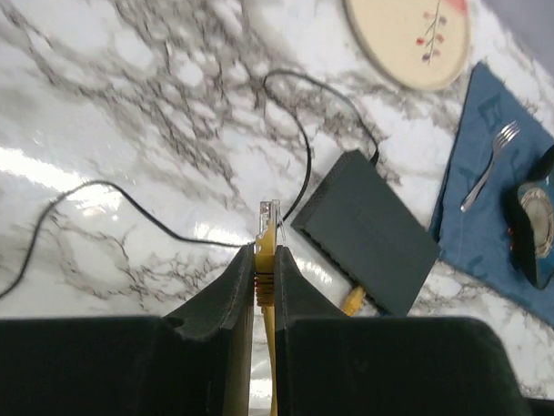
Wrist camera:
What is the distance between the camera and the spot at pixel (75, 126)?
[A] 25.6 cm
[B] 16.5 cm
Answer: A
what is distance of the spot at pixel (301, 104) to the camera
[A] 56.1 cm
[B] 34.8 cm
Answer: B
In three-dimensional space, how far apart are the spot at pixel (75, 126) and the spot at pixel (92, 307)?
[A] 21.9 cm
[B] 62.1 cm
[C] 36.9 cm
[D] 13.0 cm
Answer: D
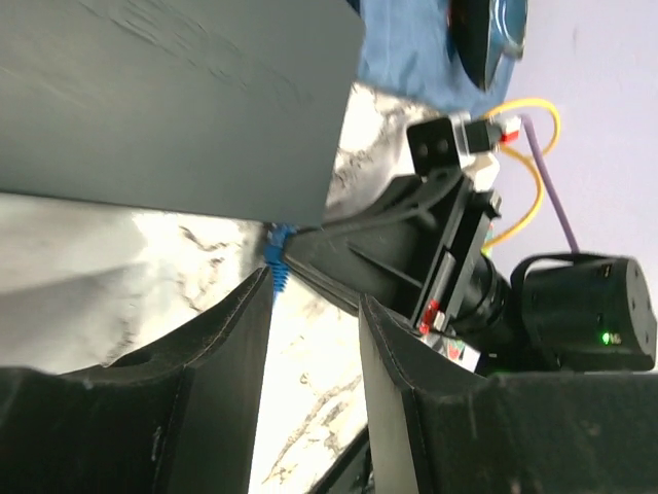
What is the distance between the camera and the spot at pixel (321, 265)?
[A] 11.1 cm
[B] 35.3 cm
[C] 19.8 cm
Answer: C
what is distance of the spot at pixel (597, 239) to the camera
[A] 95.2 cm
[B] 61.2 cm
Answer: B
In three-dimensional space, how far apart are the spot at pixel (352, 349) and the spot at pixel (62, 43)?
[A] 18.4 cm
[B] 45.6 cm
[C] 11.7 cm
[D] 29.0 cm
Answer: D
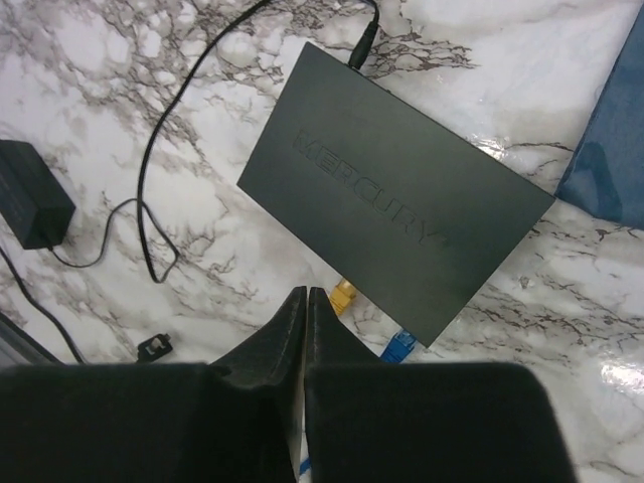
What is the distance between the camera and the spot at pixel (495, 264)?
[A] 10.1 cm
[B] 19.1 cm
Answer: B
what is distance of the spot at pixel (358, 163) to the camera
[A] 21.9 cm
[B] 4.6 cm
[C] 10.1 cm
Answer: A
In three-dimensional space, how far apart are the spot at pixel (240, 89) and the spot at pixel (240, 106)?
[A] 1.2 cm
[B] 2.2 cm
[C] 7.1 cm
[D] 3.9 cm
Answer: A
